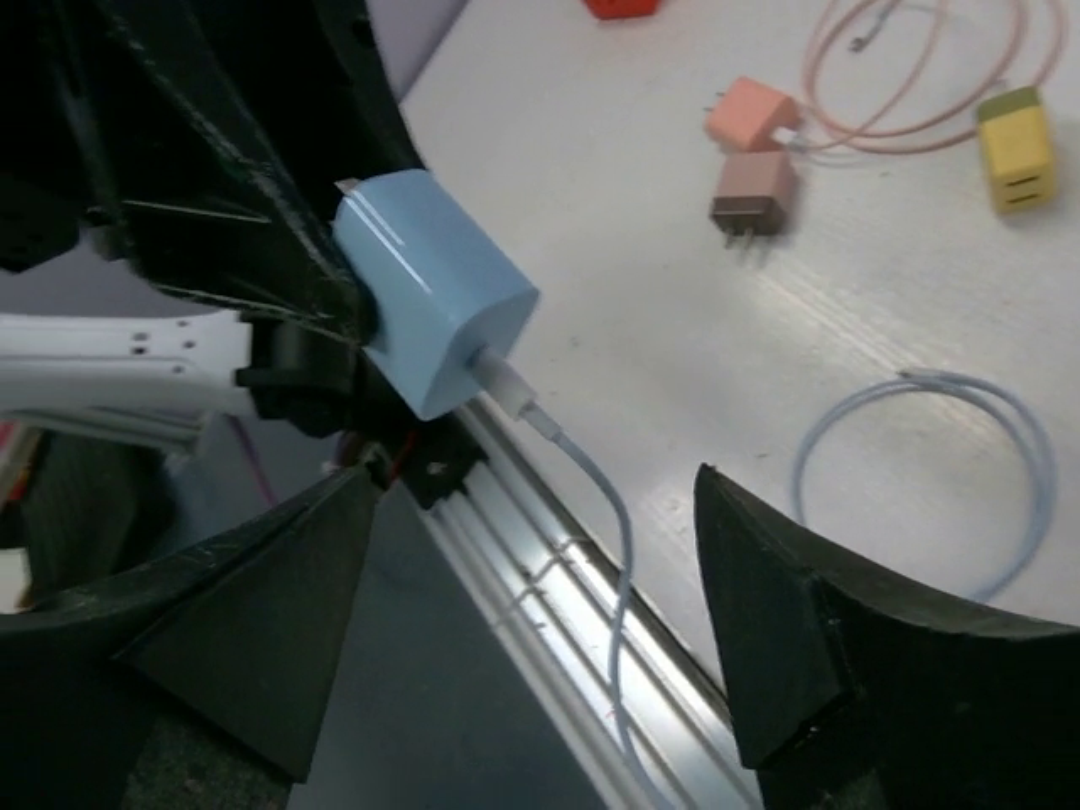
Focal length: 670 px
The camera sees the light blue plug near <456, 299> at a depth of 14 centimeters.
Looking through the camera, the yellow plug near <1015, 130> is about 31 centimeters away.
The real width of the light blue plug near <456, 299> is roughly 3 centimeters.
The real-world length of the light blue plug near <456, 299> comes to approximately 5 centimeters.
